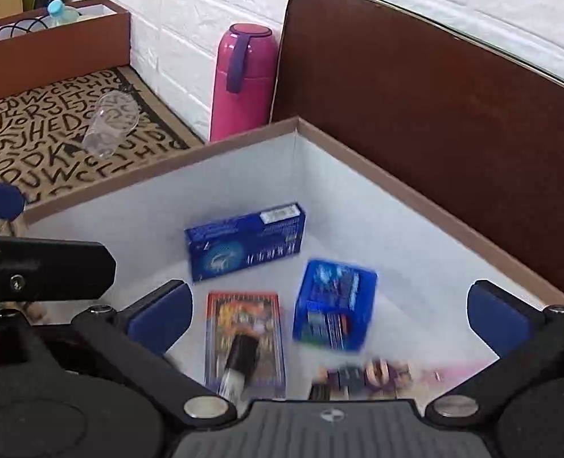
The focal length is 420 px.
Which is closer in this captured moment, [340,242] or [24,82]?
[340,242]

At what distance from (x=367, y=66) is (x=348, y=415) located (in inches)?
12.28

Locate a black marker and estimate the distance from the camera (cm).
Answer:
(238, 368), 29.0 cm

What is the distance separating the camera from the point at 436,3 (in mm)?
268

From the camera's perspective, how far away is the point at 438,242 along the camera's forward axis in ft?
1.013

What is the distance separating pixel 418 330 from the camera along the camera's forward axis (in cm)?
35.3

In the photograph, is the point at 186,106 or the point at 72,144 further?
the point at 186,106

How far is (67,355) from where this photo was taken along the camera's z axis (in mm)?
80

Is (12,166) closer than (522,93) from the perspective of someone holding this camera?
No

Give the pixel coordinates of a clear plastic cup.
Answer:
[110,132]

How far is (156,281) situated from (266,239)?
0.109m

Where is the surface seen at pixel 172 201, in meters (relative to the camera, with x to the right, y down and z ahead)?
(-0.091, -0.022, 0.348)

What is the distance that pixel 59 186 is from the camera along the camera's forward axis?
46.7 cm

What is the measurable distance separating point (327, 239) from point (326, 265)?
79mm

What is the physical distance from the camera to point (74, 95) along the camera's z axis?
64.2 centimetres

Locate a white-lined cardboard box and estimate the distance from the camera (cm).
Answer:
(264,155), 38.2 cm

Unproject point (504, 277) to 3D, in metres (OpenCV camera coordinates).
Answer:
(0.154, 0.037, 0.271)

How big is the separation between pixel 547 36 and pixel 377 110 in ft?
0.492

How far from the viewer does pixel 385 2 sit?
28.7cm

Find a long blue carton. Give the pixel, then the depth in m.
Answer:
(245, 247), 0.378 m

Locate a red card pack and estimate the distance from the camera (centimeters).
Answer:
[245, 313], 34.3 centimeters

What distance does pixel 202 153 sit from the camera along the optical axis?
33.9cm

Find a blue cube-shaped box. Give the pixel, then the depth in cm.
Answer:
(335, 304), 31.1 cm
